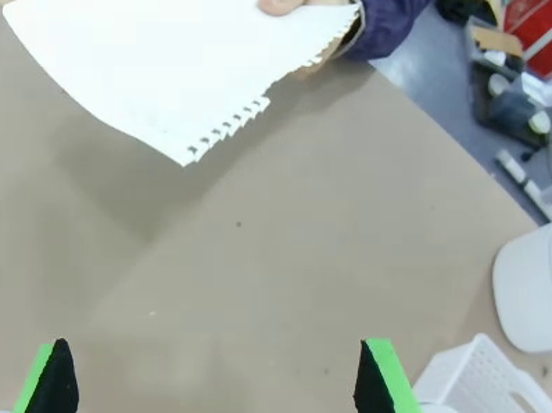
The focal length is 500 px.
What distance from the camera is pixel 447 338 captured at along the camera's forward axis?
0.478 meters

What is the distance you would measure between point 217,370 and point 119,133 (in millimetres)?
229

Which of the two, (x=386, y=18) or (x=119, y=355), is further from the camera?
(x=386, y=18)

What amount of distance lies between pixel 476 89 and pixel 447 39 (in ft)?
0.766

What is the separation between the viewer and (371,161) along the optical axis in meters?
0.514

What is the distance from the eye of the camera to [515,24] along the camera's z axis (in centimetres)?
189.3

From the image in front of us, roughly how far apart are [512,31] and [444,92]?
0.519 metres

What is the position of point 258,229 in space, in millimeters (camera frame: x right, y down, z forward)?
(-15, 21, 455)

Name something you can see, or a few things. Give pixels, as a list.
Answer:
- paper (157,36)

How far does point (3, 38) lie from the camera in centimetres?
43.8

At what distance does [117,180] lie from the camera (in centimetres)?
42.9

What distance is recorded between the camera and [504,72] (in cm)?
181.3

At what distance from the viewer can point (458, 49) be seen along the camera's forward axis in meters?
1.885

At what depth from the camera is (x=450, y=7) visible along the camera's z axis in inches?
73.51

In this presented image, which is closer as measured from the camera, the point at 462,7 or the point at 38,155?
the point at 38,155

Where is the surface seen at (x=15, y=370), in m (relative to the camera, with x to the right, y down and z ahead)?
(-0.208, 0.134, 0.354)

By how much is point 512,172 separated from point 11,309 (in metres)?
1.763

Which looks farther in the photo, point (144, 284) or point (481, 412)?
point (481, 412)
